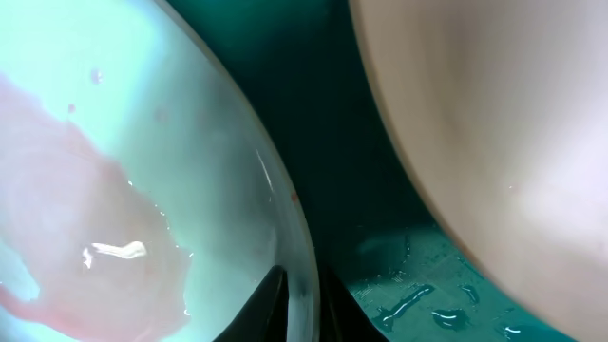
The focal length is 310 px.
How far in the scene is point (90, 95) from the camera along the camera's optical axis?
8.7 cm

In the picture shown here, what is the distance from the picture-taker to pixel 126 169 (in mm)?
94

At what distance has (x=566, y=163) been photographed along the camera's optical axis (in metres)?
0.069

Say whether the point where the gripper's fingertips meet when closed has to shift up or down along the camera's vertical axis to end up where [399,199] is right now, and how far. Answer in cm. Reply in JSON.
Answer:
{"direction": "up", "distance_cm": 2.7}

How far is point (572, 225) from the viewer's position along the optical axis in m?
0.073

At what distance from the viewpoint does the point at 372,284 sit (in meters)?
0.091

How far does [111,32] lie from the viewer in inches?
3.12

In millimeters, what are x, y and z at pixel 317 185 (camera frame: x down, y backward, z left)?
(4, -85, -5)

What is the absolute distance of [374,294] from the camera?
9.3cm

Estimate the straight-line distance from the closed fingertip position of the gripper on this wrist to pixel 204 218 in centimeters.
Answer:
3.6

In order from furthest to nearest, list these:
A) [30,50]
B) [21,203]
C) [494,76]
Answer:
[21,203], [30,50], [494,76]

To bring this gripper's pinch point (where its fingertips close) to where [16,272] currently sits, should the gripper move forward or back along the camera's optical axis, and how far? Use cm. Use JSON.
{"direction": "forward", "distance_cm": 2.8}

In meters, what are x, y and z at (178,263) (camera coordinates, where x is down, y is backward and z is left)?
(0.032, -0.104, 0.042)

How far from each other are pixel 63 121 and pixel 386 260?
0.345 ft

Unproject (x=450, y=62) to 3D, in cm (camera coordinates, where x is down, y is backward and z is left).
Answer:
(-2.3, -6.6, -3.2)

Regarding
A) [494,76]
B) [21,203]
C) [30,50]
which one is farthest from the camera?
[21,203]

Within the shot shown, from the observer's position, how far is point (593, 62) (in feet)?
0.203

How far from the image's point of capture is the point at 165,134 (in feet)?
0.286

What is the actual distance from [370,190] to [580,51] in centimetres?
5.2

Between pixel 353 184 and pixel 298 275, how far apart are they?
3.2cm

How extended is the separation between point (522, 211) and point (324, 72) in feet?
0.190

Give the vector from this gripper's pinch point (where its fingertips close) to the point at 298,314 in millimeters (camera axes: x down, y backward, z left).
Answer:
(8, 5, 1)

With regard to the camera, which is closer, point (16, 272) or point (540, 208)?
point (540, 208)

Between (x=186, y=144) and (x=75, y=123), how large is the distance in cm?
3.7

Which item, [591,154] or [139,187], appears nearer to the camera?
[591,154]

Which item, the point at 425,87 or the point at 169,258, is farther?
the point at 169,258

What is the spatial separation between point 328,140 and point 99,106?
67 mm
